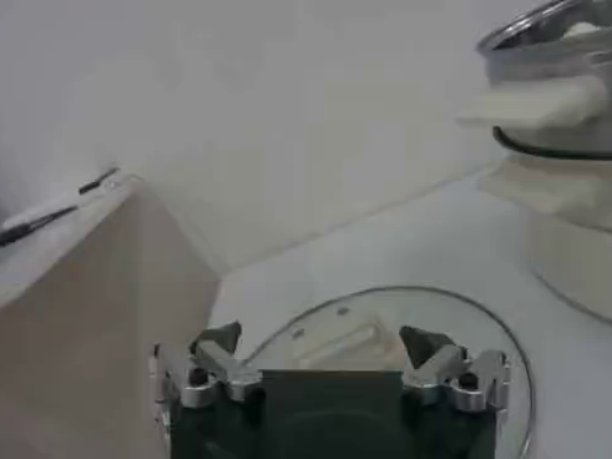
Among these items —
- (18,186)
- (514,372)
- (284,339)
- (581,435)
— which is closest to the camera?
(581,435)

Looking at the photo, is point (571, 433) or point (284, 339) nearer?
point (571, 433)

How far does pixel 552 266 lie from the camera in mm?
355

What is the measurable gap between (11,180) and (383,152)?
565 mm

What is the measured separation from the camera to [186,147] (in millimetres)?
613

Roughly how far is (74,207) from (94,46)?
22.0cm

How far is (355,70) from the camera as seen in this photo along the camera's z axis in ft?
1.929

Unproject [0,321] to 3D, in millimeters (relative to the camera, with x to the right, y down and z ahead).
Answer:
(-515, 154, 682)

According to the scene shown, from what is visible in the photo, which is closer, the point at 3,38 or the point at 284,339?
the point at 284,339

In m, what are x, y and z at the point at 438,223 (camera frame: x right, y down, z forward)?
(0.181, -0.008, 0.564)

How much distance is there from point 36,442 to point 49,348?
0.763 feet

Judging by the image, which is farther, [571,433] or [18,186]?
[18,186]

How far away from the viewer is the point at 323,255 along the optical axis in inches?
24.42

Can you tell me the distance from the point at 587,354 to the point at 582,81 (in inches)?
7.95

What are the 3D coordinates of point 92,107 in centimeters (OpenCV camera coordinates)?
(-30.4, -17.4, 58.1)

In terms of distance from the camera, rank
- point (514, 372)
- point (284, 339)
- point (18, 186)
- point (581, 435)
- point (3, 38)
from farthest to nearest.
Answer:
point (18, 186) > point (3, 38) > point (284, 339) > point (514, 372) > point (581, 435)

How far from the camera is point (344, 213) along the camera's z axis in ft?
2.216

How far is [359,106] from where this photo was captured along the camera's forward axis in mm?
609

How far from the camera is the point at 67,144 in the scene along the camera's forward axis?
1.957 ft

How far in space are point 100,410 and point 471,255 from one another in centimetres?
73.0

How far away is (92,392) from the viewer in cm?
76.0

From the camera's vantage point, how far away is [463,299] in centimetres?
41.2

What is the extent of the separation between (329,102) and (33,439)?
839 mm
